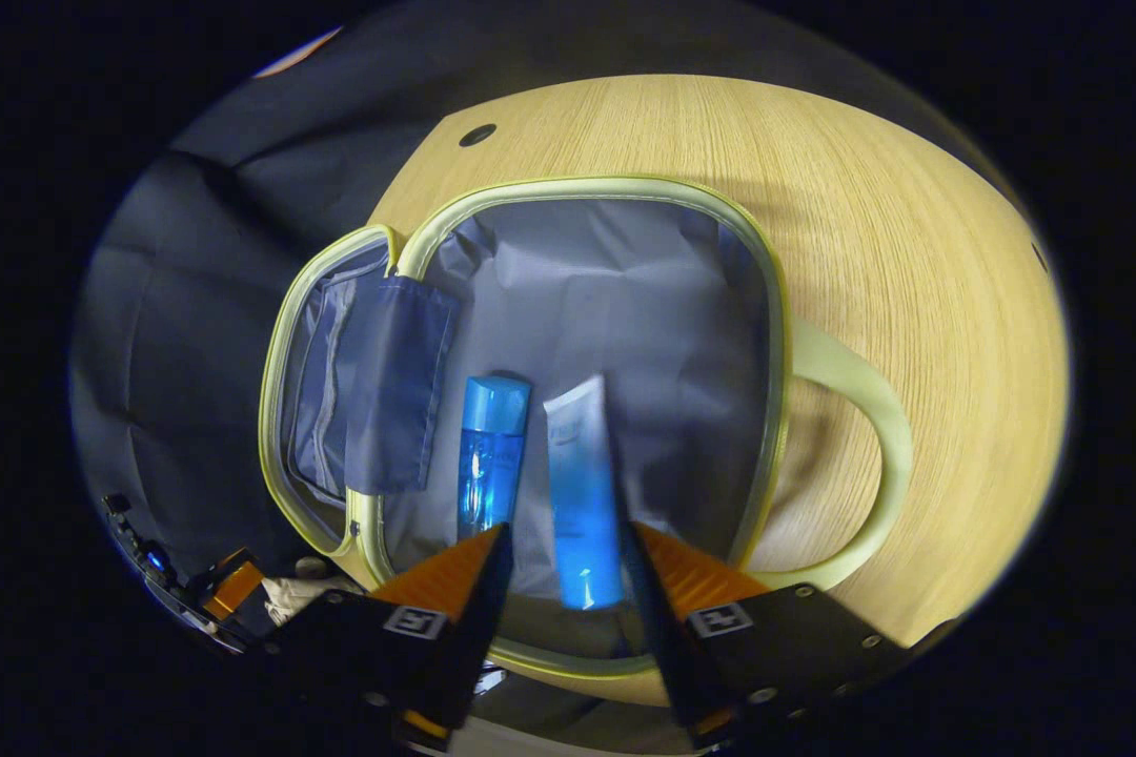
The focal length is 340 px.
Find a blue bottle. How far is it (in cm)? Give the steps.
Location: (491, 452)
Endpoints: (460, 455), (520, 462)
Apparent span = √((520 − 460)² + (462 − 455)²) = 60 px
Actual span ≈ 3.8 cm
Distance from the camera = focal length × actual span ÷ apparent span = 340 × 3.8 ÷ 60 = 21.5 cm
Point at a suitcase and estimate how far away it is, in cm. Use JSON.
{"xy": [570, 189], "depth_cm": 15.9}
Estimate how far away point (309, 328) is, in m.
0.305
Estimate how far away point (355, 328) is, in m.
0.269
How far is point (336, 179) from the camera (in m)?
0.430
